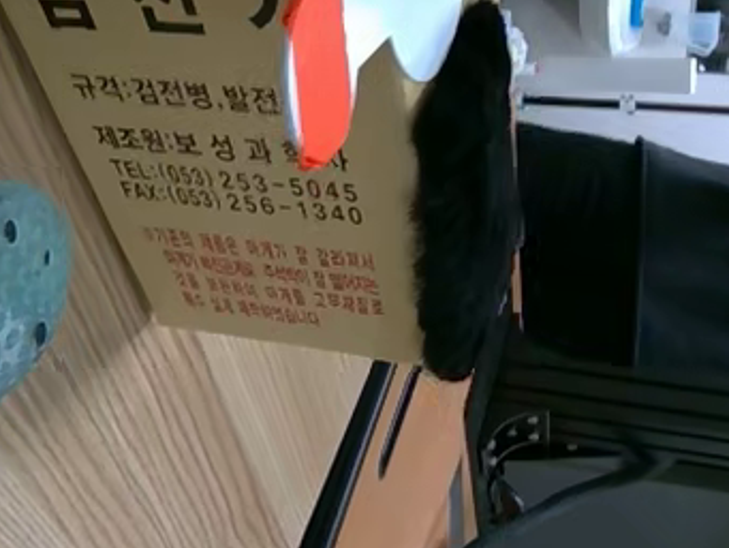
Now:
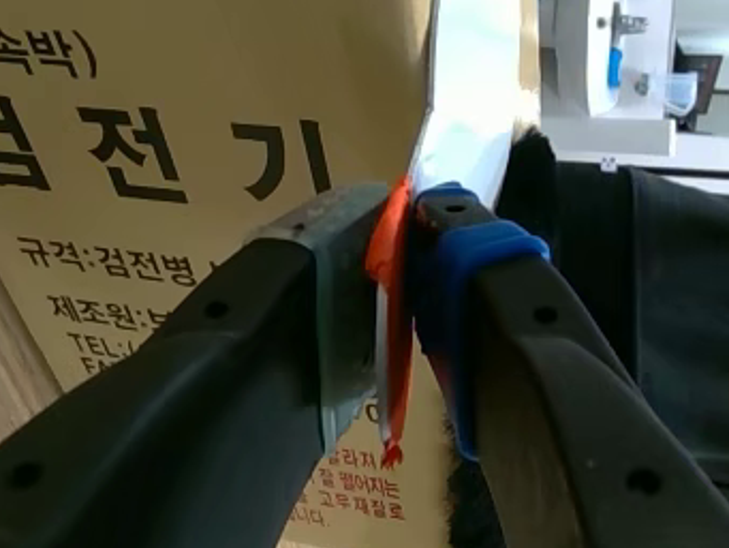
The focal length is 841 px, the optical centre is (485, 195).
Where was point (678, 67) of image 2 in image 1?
[703, 7]
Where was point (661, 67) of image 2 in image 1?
[684, 6]
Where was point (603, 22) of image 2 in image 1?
out of view
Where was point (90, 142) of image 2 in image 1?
out of view
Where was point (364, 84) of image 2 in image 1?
out of view
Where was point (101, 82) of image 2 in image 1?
out of view
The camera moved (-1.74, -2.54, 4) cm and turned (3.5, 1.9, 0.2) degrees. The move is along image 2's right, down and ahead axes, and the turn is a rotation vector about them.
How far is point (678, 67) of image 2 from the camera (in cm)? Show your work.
Same point in image 1: (703, 7)
Lens distortion: small
Without the rotation = (703, 7) rotated by (-3.5, -1.9, -0.2) degrees = (671, 61)
Parallax in x = 671 - 678 = -7 px, too small to triangulate
Estimated depth ≈ 284.7 cm
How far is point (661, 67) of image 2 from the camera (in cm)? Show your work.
Same point in image 1: (684, 6)
Lens distortion: small
Without the rotation = (684, 6) rotated by (-3.5, -1.9, -0.2) degrees = (652, 60)
Parallax in x = 652 - 661 = -9 px, too small to triangulate
Estimated depth ≈ 262.2 cm
